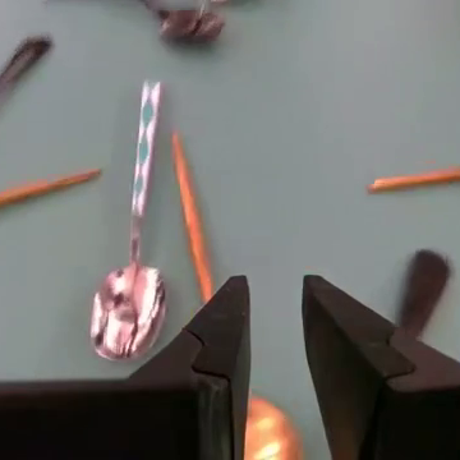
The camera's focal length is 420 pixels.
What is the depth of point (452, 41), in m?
0.297
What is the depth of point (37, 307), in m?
0.217
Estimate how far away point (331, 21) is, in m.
0.308
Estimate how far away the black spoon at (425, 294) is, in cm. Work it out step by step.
Real span ~ 1.7 cm
Edge pixels: (404, 286), (437, 299)
Span in pixels = sqrt((437 - 404)**2 + (299 - 286)**2) = 35 px
Distance = focal length * real span / span in pixels = 420 * 1.7 / 35 = 20.4 cm
